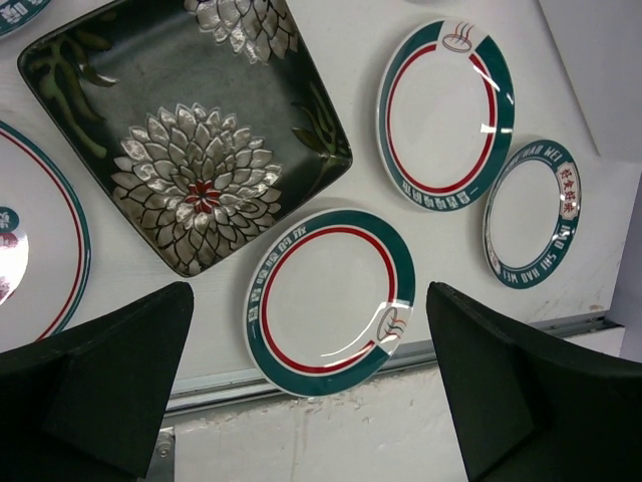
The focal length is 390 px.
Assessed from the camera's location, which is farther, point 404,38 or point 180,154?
point 404,38

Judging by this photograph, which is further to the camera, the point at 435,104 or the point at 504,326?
the point at 435,104

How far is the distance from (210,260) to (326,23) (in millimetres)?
237

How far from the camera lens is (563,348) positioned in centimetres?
8.3

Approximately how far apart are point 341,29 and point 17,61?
25.4 cm

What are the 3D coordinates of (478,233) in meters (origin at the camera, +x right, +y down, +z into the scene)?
(0.200, -0.017, 0.504)

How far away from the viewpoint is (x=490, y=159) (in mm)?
468

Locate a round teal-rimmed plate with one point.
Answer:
(329, 301)

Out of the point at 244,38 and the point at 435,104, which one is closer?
the point at 244,38

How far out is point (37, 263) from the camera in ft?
0.92

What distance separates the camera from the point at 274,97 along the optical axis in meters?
0.34

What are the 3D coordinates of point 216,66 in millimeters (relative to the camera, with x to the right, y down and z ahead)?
(-86, -143, 311)

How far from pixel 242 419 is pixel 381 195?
0.882 ft

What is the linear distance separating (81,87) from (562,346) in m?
0.31

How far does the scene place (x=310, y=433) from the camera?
1.414ft

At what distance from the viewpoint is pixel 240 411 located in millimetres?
386

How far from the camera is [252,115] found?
1.094 ft

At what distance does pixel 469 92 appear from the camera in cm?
44.9
